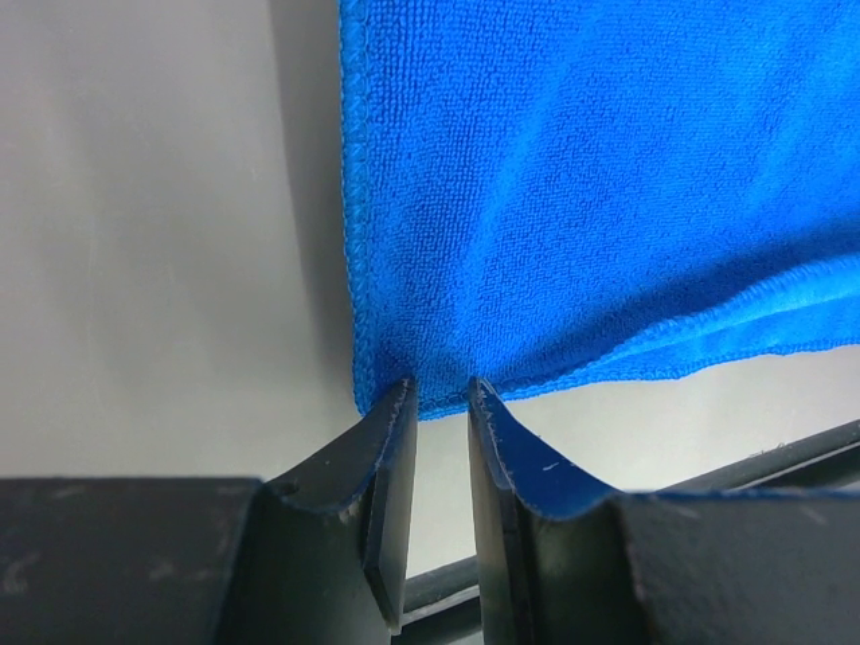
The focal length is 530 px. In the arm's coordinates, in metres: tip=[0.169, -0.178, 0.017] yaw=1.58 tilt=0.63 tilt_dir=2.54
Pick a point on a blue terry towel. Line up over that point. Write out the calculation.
Blue terry towel: pixel (608, 188)
Spot straight below the gripper: (434, 383)
Offset right in the image ≈ 0.053 m
Offset up in the image ≈ 0.054 m
Image right, in the arm's axes = (cos(yaw), sin(yaw)) = (cos(1.58), sin(1.58)) = (-0.009, 1.000)
Image up, in the arm's axes = (-sin(yaw), cos(yaw)) = (-1.000, -0.009)
Move = offset right · image right + offset up · image up = 0.053 · (-0.009, 1.000) + 0.054 · (-1.000, -0.009) = (-0.054, 0.053) m
New position = tip + move = (0.169, -0.178) + (-0.054, 0.053) = (0.115, -0.125) m
Distance to move = √((-0.054)² + 0.053²) = 0.076 m
Lined up before the move (within 0.02 m)? 0.076 ≥ 0.02, so no
